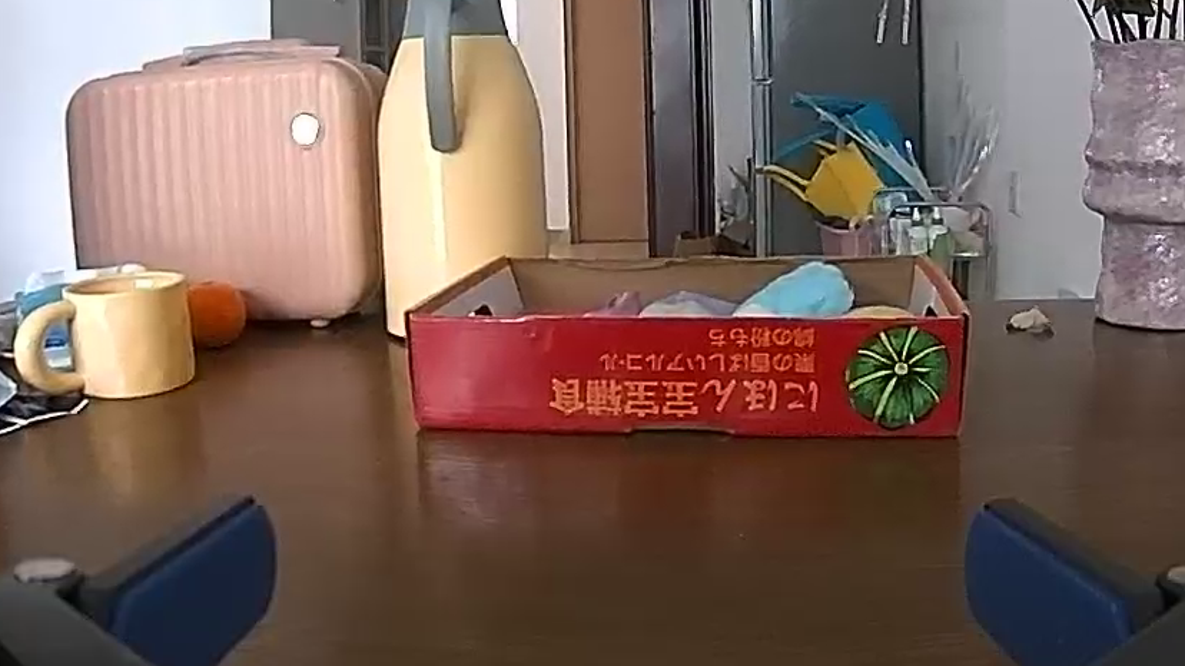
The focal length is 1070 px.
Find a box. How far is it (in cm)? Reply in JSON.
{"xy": [514, 350], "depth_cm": 61.4}
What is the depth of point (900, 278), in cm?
79.6
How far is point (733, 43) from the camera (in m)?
4.976
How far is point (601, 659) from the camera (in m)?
0.364
